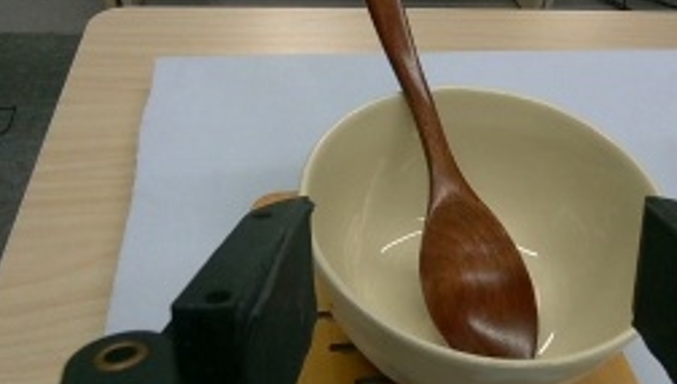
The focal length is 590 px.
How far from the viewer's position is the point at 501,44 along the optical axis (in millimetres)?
421

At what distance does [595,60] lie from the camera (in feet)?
1.23

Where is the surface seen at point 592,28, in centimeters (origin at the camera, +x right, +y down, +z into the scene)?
(20.6, -13.4, 44.8)

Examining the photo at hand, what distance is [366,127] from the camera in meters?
0.22

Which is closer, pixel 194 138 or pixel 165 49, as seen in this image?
pixel 194 138

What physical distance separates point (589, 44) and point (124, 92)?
1.082 ft

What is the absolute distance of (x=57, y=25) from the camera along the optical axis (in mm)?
1638

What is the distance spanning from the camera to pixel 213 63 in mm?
357

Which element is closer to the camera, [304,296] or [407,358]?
[304,296]

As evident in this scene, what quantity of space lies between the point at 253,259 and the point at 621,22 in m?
0.47

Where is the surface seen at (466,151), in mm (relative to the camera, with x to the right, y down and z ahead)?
(52, -16, 234)

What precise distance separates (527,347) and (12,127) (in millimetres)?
1379

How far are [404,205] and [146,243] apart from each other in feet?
0.36

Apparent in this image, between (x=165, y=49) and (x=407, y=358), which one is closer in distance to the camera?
(x=407, y=358)

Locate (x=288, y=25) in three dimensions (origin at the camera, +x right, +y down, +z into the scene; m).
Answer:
(-0.034, -0.120, 0.430)

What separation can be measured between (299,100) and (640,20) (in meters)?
0.32

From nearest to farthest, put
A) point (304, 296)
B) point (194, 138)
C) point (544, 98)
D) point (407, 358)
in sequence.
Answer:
point (304, 296) → point (407, 358) → point (194, 138) → point (544, 98)

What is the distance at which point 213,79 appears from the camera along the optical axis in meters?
0.34

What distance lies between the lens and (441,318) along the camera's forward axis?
0.19m

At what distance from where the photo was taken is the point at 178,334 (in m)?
0.07

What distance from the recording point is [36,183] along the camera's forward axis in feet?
1.02

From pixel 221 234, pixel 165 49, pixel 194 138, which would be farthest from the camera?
pixel 165 49
